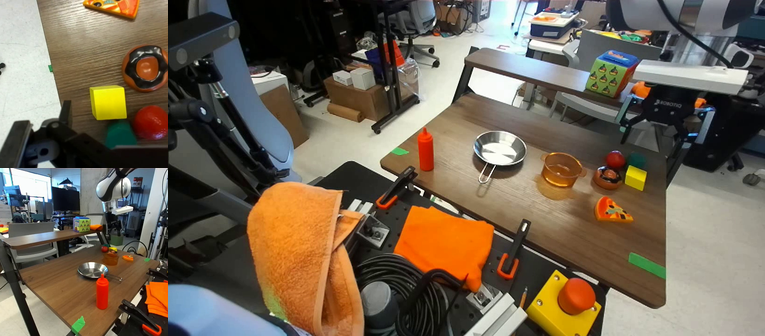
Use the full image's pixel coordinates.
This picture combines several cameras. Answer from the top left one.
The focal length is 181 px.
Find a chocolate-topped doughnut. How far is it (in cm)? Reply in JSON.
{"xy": [146, 68], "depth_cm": 22.0}
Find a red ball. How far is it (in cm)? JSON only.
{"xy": [152, 122], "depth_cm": 21.7}
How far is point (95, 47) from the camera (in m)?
0.249
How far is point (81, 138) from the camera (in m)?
0.093
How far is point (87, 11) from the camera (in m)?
0.245
